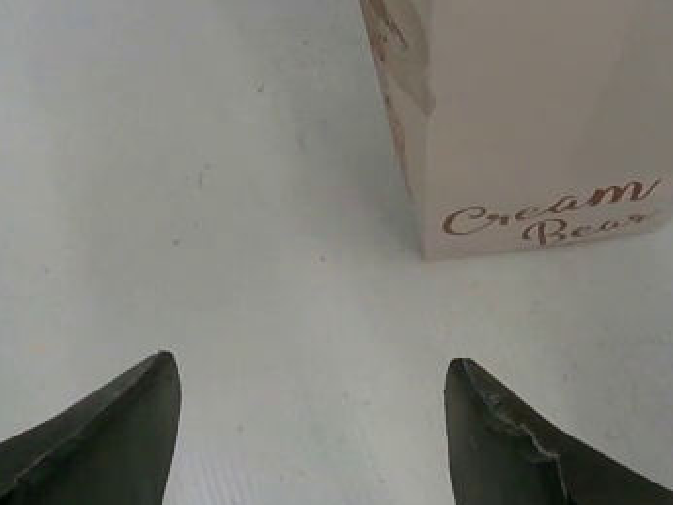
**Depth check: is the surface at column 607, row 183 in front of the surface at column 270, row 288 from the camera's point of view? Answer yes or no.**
yes

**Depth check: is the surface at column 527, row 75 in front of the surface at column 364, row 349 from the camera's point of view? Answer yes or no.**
yes

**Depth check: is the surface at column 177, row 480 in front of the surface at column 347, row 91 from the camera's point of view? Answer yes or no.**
yes

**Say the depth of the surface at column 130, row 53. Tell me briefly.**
Close to 41cm.

